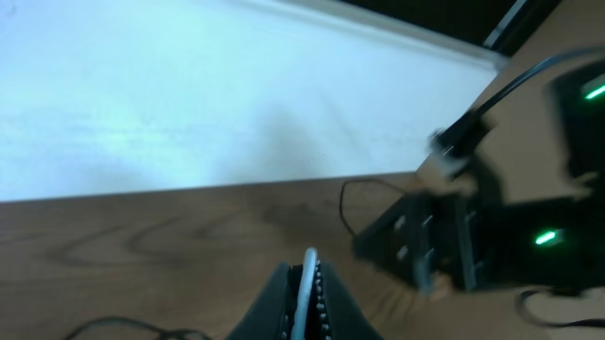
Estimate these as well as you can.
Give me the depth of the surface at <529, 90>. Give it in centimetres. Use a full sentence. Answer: Along the camera's viewing axis, the surface at <529, 90> is 69.9 cm out.
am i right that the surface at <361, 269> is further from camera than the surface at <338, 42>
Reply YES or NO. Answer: YES.
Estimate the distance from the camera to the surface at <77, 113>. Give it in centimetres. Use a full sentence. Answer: The surface at <77, 113> lies at roughly 40.1 cm from the camera.
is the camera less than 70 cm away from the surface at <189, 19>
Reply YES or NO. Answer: YES.
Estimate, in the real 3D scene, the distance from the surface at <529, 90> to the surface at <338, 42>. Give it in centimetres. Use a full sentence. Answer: The segment joining the surface at <529, 90> and the surface at <338, 42> has a length of 50.7 cm.
